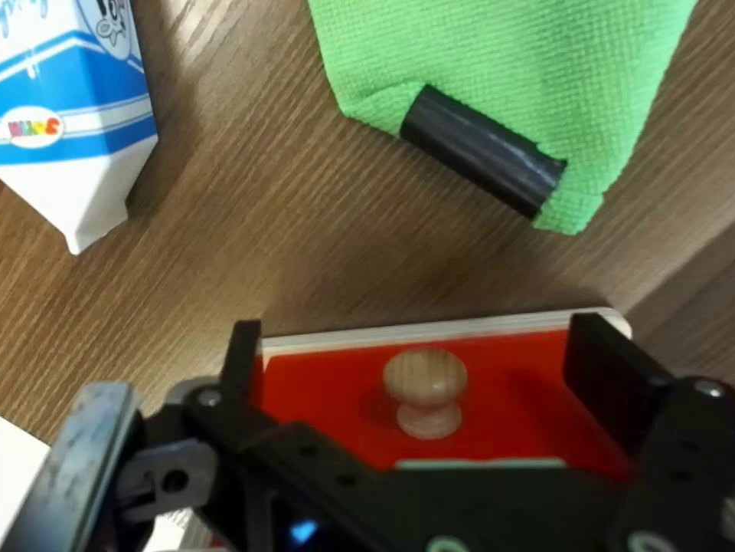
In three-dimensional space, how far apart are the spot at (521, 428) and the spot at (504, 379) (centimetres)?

About 2.5 cm.

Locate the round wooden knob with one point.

(426, 387)

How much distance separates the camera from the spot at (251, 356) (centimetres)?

About 13.1 cm.

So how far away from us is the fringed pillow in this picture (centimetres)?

No fringed pillow visible.

